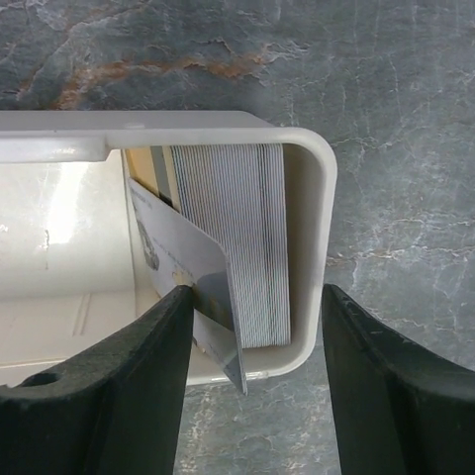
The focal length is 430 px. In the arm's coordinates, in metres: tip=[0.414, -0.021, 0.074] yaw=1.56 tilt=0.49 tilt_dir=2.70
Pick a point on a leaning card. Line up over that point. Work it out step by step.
Leaning card: pixel (176, 252)
Where the gripper would land: (253, 285)
Gap right in the picture ≈ -0.025 m
Gap up in the picture ≈ 0.011 m
Picture right, in the arm's axes = (cos(yaw), sin(yaw)) = (cos(1.56), sin(1.56)) = (0.011, 1.000)
Picture up, in the arm's axes = (-sin(yaw), cos(yaw)) = (-1.000, 0.011)
Move = gap right × picture right + gap up × picture up = -0.025 × (0.011, 1.000) + 0.011 × (-1.000, 0.011) = (-0.011, -0.025) m
Target = tip + move = (0.414, -0.021) + (-0.011, -0.025) = (0.403, -0.046) m
Distance to move = √((-0.011)² + (-0.025)²) = 0.027 m
Lined up already (within 0.02 m)? 0.027 ≥ 0.02, so no
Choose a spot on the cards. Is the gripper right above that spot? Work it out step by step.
Cards: pixel (232, 219)
Where the gripper would land: (253, 285)
Gap right in the picture ≈ -0.006 m
Gap up in the picture ≈ 0.026 m
Picture right, in the arm's axes = (cos(yaw), sin(yaw)) = (cos(1.56), sin(1.56)) = (0.011, 1.000)
Picture up, in the arm's axes = (-sin(yaw), cos(yaw)) = (-1.000, 0.011)
Move = gap right × picture right + gap up × picture up = -0.006 × (0.011, 1.000) + 0.026 × (-1.000, 0.011) = (-0.026, -0.006) m
Target = tip + move = (0.414, -0.021) + (-0.026, -0.006) = (0.388, -0.027) m
Distance to move = √((-0.026)² + (-0.006)²) = 0.027 m
Lined up (within 0.02 m)? 0.027 ≥ 0.02, so no
